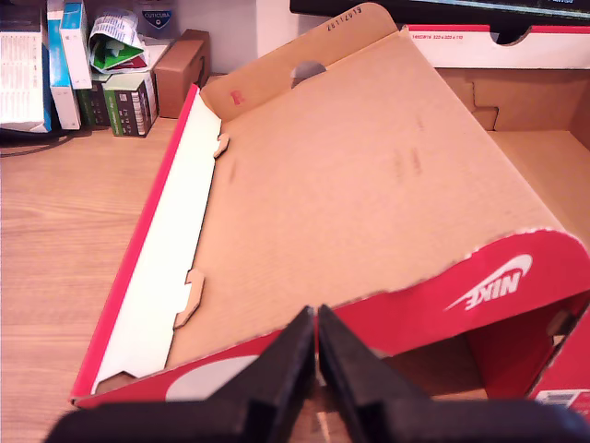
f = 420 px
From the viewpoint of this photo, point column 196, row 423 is 5.5 cm away.
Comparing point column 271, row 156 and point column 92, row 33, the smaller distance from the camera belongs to point column 271, row 156.
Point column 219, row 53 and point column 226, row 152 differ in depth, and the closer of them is point column 226, row 152.
